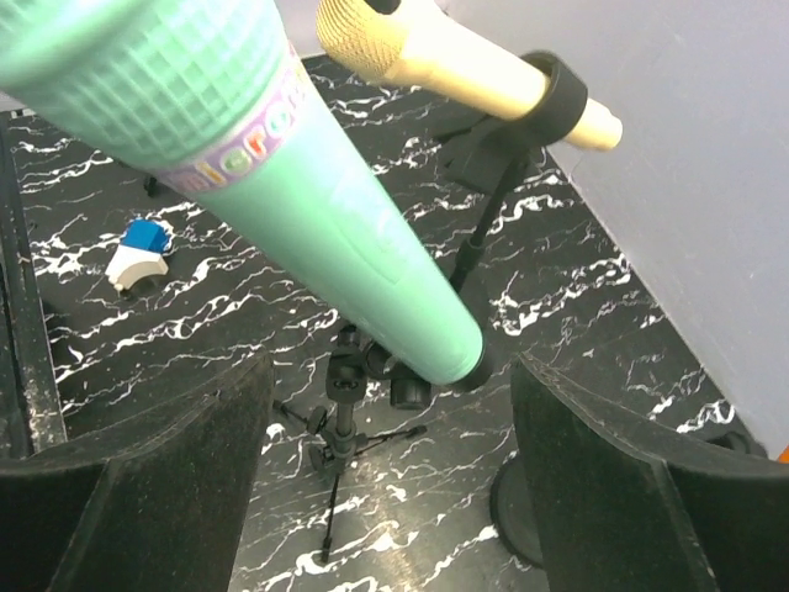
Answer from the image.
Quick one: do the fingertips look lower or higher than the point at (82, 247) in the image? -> lower
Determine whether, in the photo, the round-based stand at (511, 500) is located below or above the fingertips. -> below
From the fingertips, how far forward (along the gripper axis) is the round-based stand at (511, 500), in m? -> 0.083 m
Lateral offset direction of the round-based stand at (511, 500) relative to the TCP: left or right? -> right
